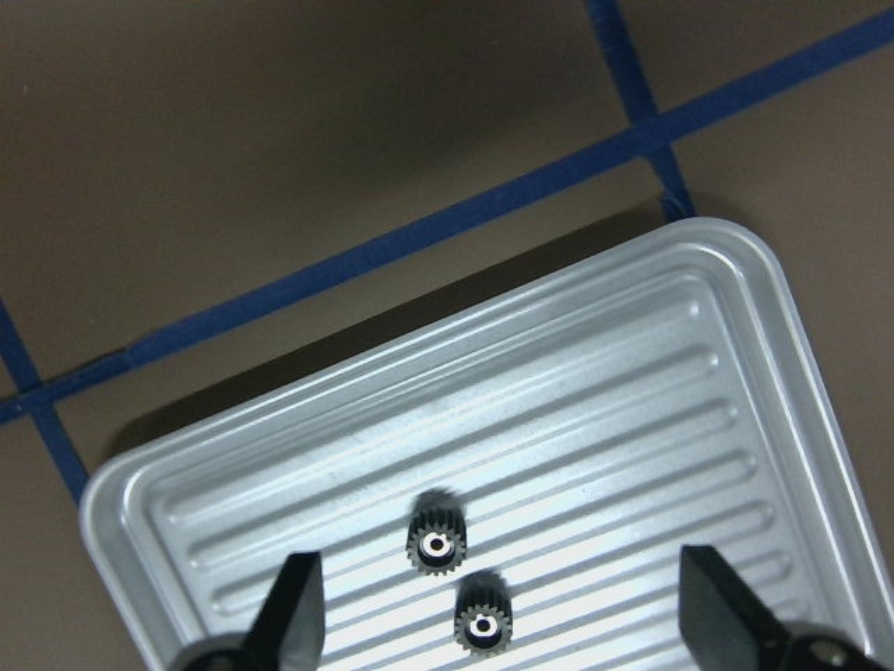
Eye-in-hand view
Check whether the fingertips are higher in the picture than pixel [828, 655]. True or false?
True.

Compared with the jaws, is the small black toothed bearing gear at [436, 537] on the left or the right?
From what I can see, left.

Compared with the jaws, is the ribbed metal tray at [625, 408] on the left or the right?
From what I can see, right.

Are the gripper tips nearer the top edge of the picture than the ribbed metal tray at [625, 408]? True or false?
False.

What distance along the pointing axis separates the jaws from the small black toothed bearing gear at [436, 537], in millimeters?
Roughly 74 millimeters.

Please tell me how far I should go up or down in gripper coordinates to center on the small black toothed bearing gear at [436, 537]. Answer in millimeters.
It's 24 millimeters down in the gripper's frame.

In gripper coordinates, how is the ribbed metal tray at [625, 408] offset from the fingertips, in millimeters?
The gripper should go 50 millimeters right, 23 millimeters up and 75 millimeters forward.

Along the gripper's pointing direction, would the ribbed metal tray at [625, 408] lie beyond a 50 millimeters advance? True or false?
True

